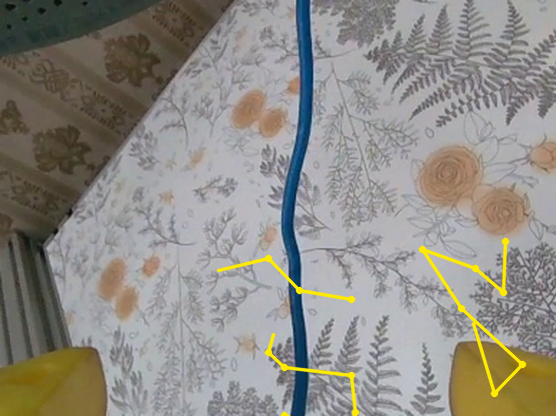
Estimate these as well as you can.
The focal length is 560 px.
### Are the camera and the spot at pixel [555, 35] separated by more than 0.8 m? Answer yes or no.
No

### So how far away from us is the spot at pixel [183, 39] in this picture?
0.682 m

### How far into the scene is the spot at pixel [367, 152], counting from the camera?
0.390 m

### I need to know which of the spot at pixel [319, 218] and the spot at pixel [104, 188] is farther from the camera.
The spot at pixel [104, 188]

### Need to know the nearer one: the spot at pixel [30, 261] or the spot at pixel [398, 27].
The spot at pixel [398, 27]

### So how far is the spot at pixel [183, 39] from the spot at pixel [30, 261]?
0.328 m

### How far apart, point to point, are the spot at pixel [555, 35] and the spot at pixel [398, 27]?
0.120 m

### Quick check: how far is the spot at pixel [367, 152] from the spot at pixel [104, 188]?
0.335 m

